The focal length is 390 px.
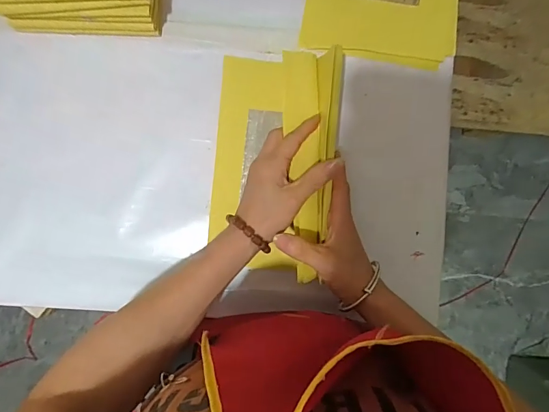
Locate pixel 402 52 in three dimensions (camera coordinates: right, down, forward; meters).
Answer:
(0.144, -0.173, 0.443)

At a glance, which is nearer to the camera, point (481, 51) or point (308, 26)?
point (308, 26)

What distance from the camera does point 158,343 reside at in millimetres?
315

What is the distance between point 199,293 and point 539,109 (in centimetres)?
136.8

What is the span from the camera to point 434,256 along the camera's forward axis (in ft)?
1.43

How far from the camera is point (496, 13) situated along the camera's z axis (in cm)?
130.7

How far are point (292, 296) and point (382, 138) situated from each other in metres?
0.20

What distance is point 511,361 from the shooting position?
4.375 feet

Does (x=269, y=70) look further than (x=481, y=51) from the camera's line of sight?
No

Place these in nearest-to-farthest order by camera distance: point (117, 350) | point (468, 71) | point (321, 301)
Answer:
point (117, 350)
point (321, 301)
point (468, 71)

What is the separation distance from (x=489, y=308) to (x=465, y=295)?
0.08 m

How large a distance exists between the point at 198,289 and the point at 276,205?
99mm

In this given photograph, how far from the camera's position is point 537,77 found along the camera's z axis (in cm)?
127.7

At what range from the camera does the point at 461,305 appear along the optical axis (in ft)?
4.33

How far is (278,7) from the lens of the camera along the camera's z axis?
507mm

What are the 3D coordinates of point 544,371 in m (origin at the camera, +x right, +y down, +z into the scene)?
(0.824, 0.505, 1.202)

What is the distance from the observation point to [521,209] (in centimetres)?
136.3

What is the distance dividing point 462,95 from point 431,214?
1.02 metres

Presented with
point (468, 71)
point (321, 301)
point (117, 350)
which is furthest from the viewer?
point (468, 71)

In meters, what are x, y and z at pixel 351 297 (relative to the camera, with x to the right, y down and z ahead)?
(0.070, 0.083, 0.360)

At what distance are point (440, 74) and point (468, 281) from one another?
1129 mm

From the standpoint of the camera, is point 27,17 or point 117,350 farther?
point 27,17

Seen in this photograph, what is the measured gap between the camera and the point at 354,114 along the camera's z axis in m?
0.45
